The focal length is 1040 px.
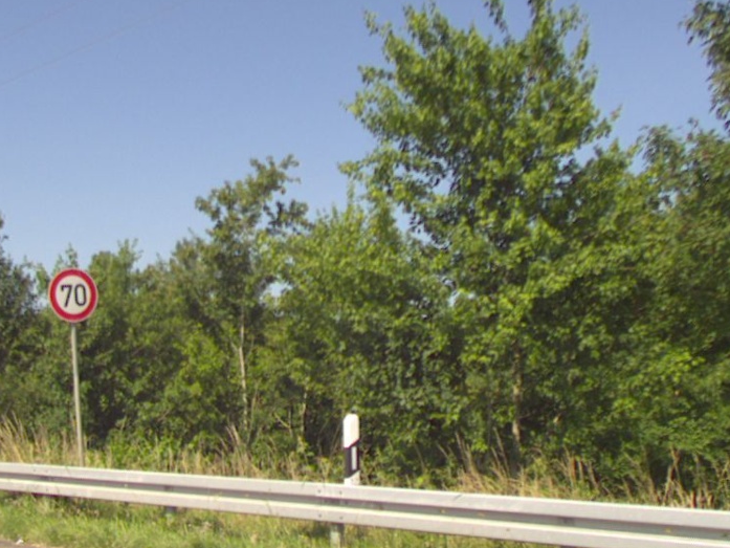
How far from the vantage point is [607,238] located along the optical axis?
13331mm

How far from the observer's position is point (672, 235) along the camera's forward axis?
39.2 ft

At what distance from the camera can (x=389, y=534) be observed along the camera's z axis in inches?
329

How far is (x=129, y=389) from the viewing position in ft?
73.9

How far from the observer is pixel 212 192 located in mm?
17822

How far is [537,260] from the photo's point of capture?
11976 millimetres

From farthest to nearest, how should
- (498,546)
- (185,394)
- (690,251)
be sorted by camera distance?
1. (185,394)
2. (690,251)
3. (498,546)

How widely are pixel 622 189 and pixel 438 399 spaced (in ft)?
10.8

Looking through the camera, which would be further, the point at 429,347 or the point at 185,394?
the point at 185,394

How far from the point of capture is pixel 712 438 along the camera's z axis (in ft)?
59.7

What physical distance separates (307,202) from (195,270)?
7.27ft

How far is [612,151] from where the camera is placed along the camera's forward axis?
13.1 m

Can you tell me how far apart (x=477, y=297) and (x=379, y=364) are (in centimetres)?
134

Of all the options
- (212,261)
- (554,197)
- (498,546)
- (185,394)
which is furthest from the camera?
(185,394)

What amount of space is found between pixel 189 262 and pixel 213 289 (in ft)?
2.75

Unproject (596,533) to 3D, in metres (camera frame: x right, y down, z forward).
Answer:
(1.49, 1.66, 7.05)

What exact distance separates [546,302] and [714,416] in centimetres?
701

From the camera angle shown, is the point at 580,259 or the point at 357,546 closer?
the point at 357,546

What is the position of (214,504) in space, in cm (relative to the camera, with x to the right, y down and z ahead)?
(-133, 200, 913)

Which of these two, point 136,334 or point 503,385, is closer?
point 503,385

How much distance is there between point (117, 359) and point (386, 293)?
11.9m

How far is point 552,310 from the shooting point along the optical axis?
1357 cm

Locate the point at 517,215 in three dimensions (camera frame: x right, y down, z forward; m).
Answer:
(1.65, -0.61, 12.26)
